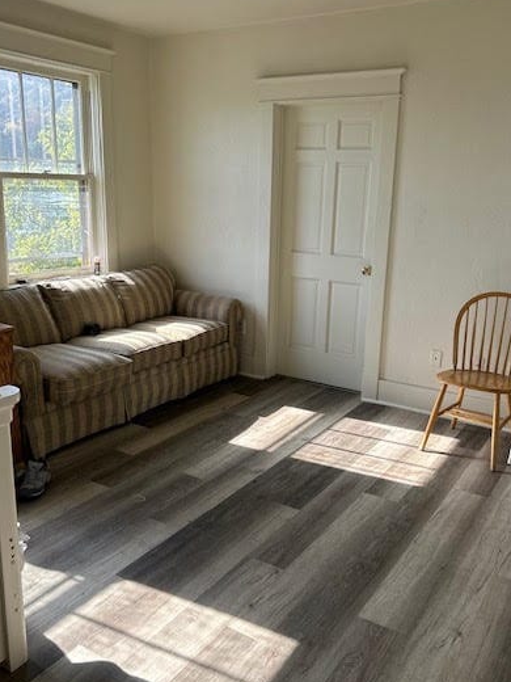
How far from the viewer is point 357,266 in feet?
14.2

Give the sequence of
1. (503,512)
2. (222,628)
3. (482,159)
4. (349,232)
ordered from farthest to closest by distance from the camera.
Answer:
1. (349,232)
2. (482,159)
3. (503,512)
4. (222,628)

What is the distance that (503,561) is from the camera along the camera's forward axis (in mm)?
2525

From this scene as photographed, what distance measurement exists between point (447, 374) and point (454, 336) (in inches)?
12.3

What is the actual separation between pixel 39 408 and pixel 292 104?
2.60 m

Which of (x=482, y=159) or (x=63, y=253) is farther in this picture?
(x=63, y=253)

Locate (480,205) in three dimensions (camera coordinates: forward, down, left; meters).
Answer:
(3.71, -0.81, -1.33)

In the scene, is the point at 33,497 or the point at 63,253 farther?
the point at 63,253

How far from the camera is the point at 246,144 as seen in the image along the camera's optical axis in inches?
176

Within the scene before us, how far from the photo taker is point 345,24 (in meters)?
3.93

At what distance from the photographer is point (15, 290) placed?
150 inches

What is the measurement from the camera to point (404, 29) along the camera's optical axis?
12.3 feet

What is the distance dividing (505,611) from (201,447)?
1.82 m

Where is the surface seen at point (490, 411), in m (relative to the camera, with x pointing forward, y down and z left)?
(3.90, 0.44, -1.47)

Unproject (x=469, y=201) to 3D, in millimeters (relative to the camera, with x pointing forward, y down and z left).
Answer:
(3733, -835, -1282)

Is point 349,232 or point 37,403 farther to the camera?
point 349,232

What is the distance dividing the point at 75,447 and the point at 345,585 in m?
1.83

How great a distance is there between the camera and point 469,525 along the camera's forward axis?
2.79m

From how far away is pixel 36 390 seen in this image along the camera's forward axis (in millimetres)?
3208

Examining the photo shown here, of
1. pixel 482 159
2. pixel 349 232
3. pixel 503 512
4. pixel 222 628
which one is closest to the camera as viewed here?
pixel 222 628

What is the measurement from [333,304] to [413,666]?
2849 mm

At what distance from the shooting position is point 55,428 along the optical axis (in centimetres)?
339

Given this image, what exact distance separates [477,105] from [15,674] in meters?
3.55
